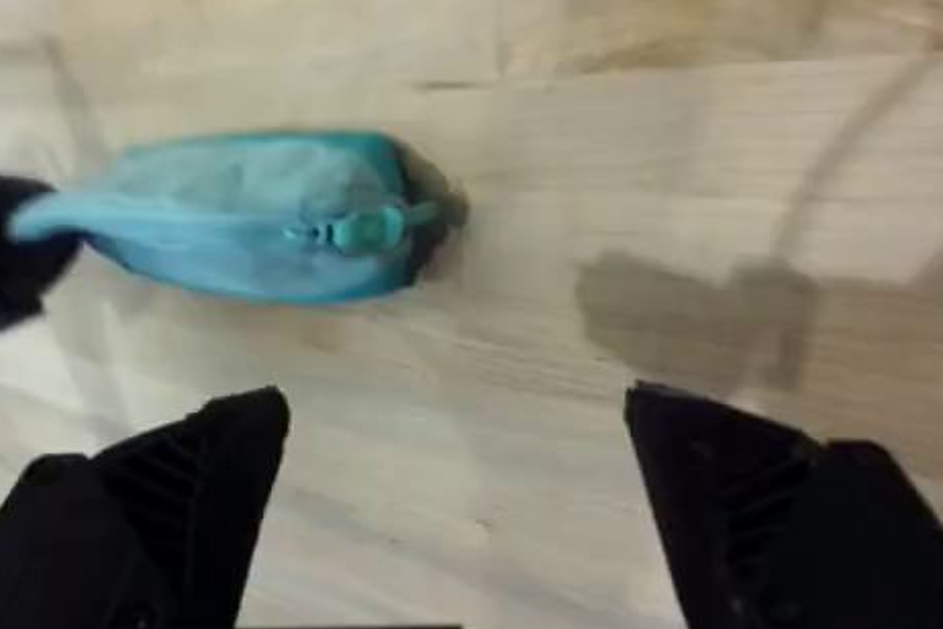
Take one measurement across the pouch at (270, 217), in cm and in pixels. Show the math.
Physical span: about 22.9 cm
Opposite edges: (13, 217), (464, 217)
Span in the image = 464 - 13 = 451 px
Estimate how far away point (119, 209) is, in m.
0.329
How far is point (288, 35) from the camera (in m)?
0.374
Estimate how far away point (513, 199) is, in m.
0.322
